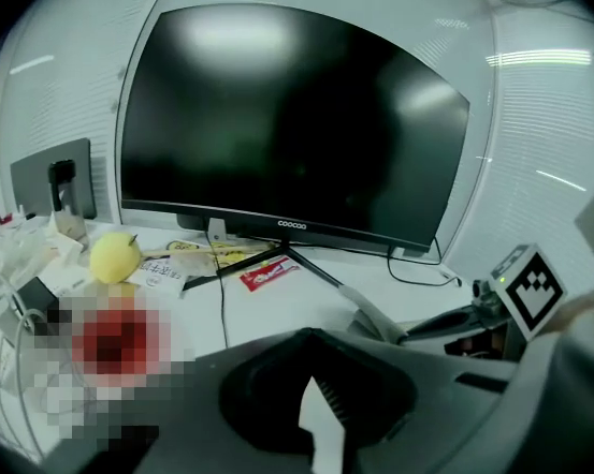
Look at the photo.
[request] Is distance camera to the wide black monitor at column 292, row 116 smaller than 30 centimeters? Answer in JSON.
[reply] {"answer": true}
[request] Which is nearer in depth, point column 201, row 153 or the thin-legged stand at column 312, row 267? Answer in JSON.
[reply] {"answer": "point column 201, row 153"}
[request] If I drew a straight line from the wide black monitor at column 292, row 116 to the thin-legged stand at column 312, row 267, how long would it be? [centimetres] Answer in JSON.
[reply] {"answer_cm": 26.4}
